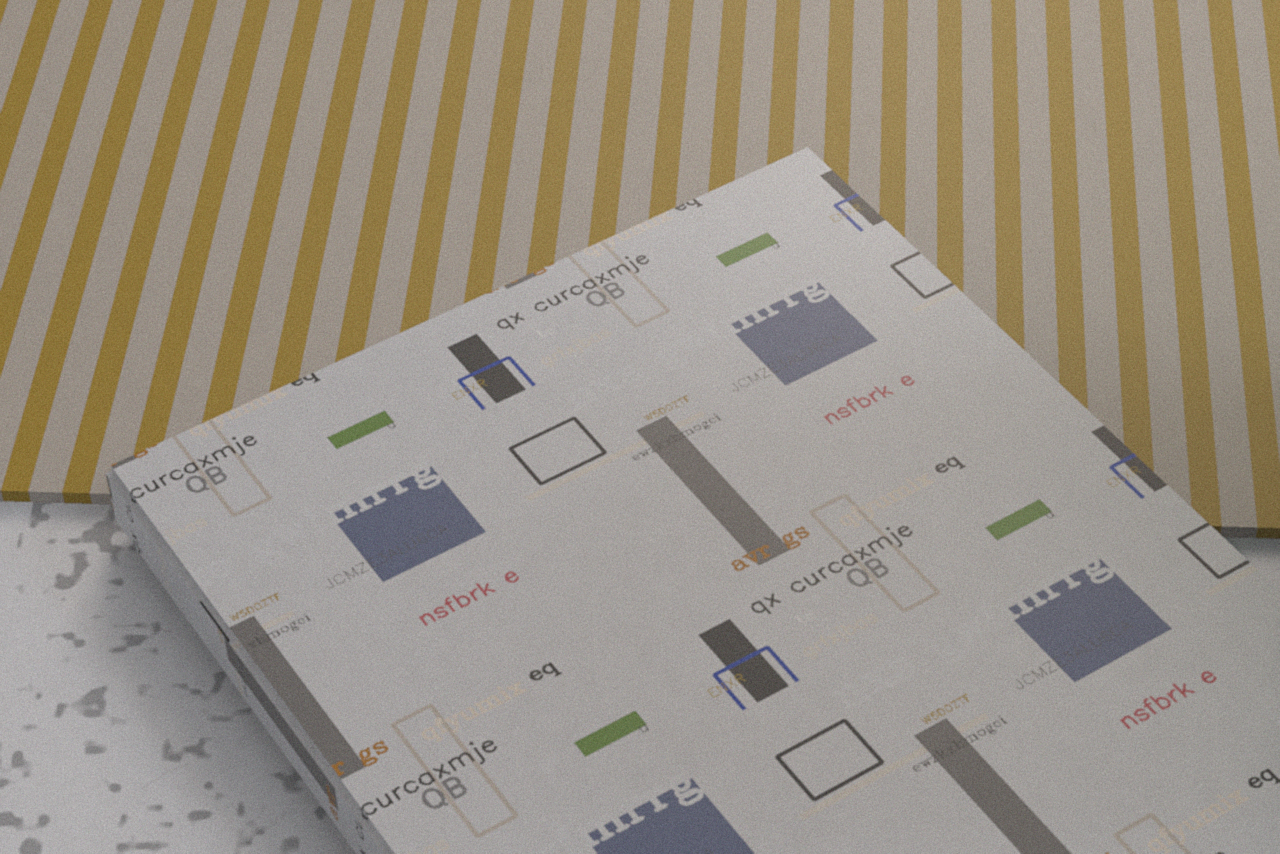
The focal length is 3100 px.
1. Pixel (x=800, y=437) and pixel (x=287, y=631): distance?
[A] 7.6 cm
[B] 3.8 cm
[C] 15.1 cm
A
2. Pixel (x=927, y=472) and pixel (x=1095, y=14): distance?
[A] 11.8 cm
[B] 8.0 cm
A
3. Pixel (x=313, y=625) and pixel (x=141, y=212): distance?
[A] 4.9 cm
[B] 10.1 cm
B
